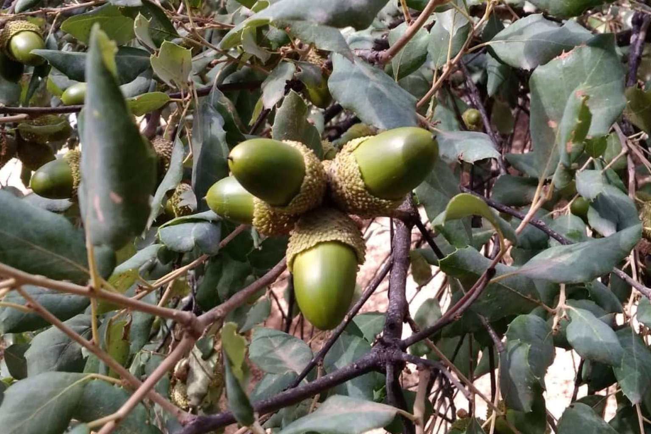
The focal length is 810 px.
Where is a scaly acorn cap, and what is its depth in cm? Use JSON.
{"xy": [354, 185], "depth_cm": 20.7}
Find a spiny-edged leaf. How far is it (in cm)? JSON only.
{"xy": [112, 157], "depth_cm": 15.2}
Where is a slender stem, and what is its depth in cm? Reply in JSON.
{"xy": [102, 355], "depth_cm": 18.5}
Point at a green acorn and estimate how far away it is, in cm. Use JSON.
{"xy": [325, 265], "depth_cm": 20.1}
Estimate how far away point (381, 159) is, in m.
0.201
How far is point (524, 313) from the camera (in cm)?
24.5
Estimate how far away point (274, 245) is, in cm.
30.3
